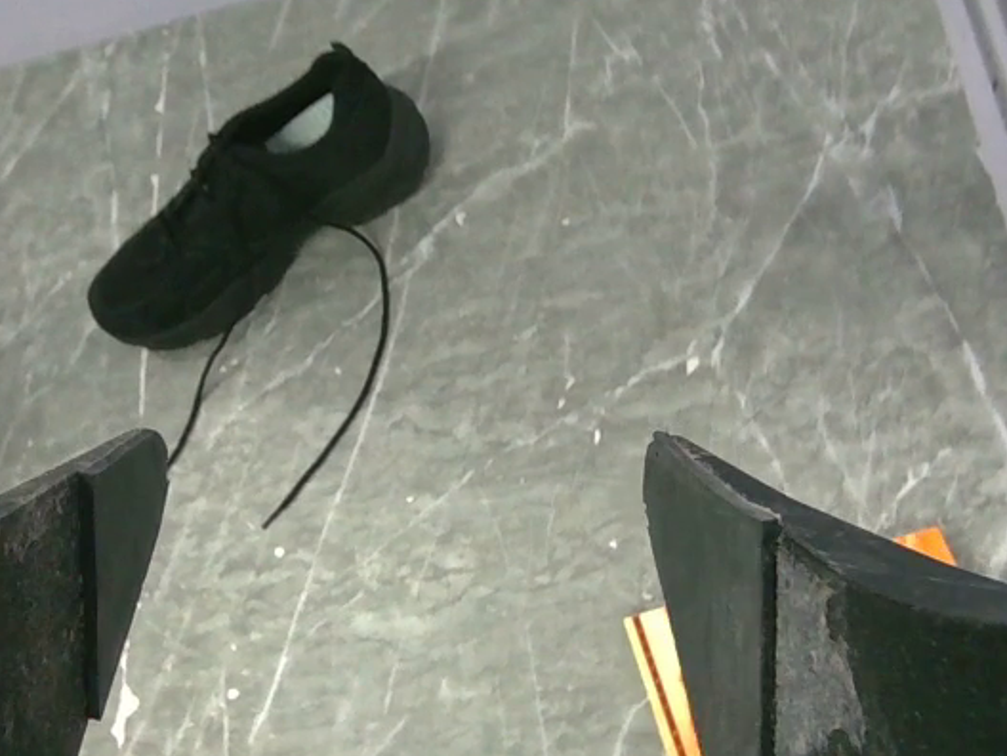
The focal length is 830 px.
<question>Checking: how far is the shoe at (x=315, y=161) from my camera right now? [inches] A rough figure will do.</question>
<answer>22 inches</answer>
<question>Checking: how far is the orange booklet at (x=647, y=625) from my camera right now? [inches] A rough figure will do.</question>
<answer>18 inches</answer>
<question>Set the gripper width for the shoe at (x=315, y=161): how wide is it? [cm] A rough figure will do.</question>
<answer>10 centimeters</answer>
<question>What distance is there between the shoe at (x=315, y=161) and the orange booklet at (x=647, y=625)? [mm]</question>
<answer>357 millimeters</answer>
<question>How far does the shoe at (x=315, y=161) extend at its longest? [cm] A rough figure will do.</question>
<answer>28 centimeters</answer>
